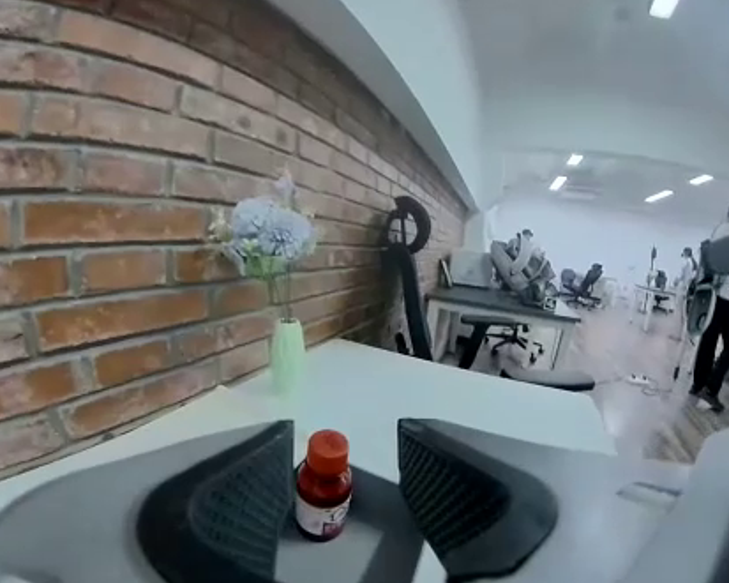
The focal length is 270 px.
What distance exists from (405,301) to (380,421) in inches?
13.32

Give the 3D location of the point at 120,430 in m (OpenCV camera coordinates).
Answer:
(-0.319, 0.185, 0.247)

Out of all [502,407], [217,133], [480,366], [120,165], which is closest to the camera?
[120,165]

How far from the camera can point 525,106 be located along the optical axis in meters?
2.134

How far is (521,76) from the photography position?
2.076 m

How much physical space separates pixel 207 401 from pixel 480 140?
2.833 metres

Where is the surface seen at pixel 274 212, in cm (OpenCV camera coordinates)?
(-10.4, -9.2, 29.2)

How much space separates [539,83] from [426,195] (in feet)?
7.435

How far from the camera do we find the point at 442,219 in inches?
64.50

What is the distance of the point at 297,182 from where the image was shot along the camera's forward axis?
49.9cm

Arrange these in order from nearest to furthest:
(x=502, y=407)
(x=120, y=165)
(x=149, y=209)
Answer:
(x=120, y=165)
(x=149, y=209)
(x=502, y=407)

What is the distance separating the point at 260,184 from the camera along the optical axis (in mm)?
420

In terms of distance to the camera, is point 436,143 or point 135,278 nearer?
point 135,278

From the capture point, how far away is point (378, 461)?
11.39 inches

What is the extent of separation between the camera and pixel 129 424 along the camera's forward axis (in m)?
0.259

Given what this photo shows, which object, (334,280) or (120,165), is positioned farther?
(334,280)

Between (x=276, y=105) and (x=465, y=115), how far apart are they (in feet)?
4.683

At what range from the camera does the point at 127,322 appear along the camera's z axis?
0.850 ft

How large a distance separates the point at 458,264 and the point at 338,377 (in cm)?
154.6

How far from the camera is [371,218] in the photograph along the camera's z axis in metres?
0.797

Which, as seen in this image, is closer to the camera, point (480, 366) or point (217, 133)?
point (217, 133)

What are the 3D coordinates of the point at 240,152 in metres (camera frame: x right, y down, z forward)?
(-0.196, -0.225, 0.374)

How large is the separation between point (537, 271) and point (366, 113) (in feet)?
4.044
